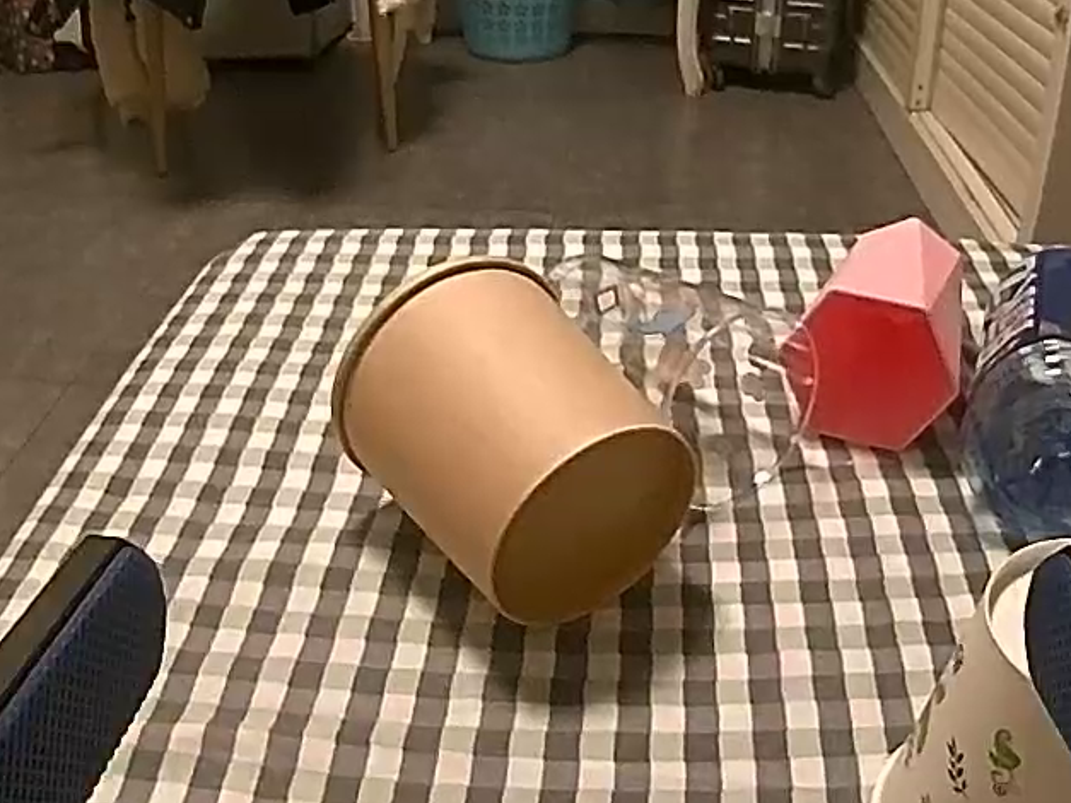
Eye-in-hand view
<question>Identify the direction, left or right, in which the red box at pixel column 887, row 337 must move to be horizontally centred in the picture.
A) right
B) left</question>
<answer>B</answer>
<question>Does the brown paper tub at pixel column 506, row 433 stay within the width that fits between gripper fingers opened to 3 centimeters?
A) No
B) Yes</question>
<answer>A</answer>
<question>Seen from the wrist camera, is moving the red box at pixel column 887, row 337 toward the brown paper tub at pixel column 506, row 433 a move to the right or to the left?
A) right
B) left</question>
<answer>B</answer>
